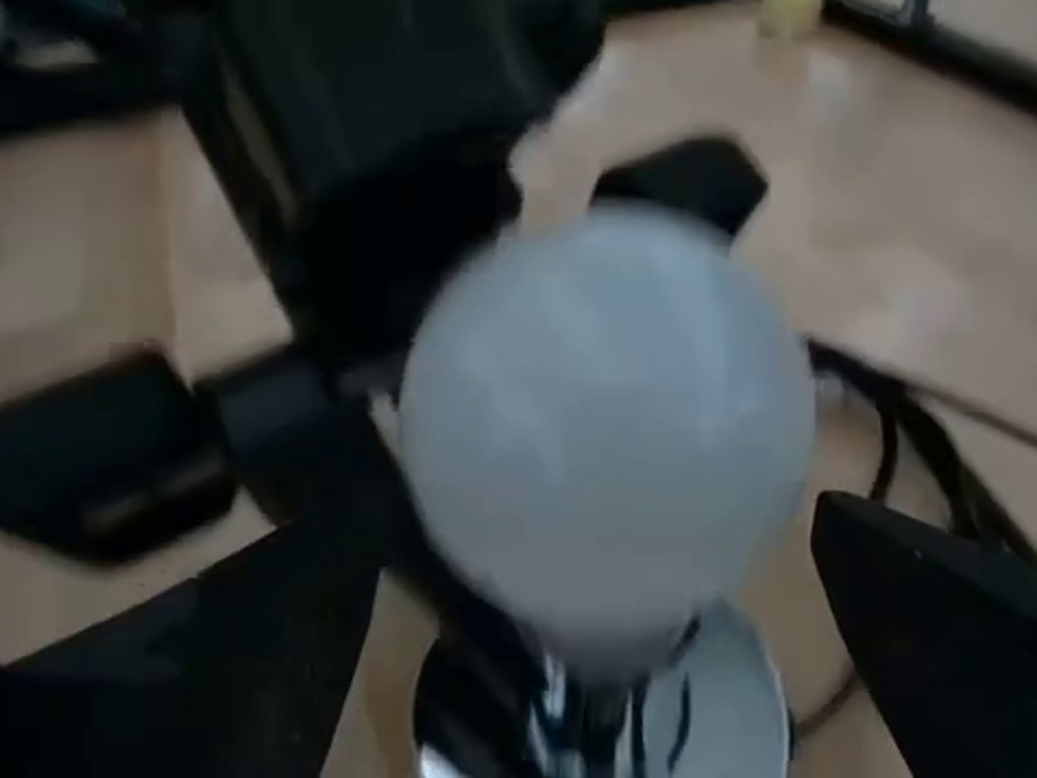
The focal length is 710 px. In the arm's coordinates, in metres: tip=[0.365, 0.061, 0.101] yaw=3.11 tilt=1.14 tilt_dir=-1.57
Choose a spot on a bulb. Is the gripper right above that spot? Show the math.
Bulb: pixel (606, 386)
Spot straight below the gripper: (599, 721)
Offset right in the image ≈ 0.000 m
Offset up in the image ≈ -0.002 m
Image right, in the arm's axes = (cos(yaw), sin(yaw)) = (cos(3.11), sin(3.11)) = (-1.000, 0.032)
Image up, in the arm's axes = (-sin(yaw), cos(yaw)) = (-0.032, -1.000)
Move = offset right * image right + offset up * image up = 0.000 * (-1.000, 0.032) + (-0.002) * (-0.032, -1.000) = (0.000, 0.002) m
Target = tip + move = (0.365, 0.061) + (0.000, 0.002) = (0.365, 0.063) m
Distance to move = sqrt(0.000^2 + 0.002^2) = 0.002 m
Lined up (within 0.02 m)? 0.002 < 0.02, so yes
